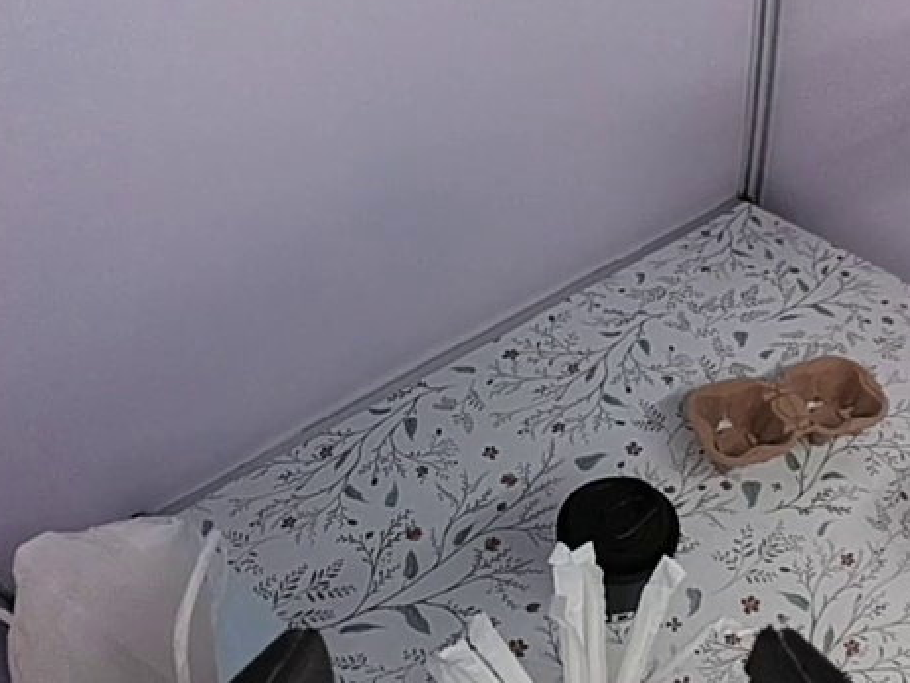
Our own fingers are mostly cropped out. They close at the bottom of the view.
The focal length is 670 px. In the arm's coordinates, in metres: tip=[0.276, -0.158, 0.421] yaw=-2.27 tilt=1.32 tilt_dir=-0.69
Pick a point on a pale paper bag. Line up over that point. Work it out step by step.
Pale paper bag: pixel (111, 654)
Spot straight below the gripper: below the picture
Gap right in the picture ≈ -0.259 m
Gap up in the picture ≈ 0.073 m
Picture right, in the arm's axes = (cos(yaw), sin(yaw)) = (cos(-2.27), sin(-2.27)) = (-0.644, -0.765)
Picture up, in the arm's axes = (-sin(yaw), cos(yaw)) = (0.765, -0.644)
Move = gap right · picture right + gap up · picture up = -0.259 · (-0.644, -0.765) + 0.073 · (0.765, -0.644) = (0.223, 0.151) m
Goal = tip + move = (0.276, -0.158) + (0.223, 0.151) = (0.499, -0.007) m
Length of the move = √(0.223² + 0.151²) = 0.269 m
Lined up to begin with (within 0.02 m)? 0.269 ≥ 0.02, so no
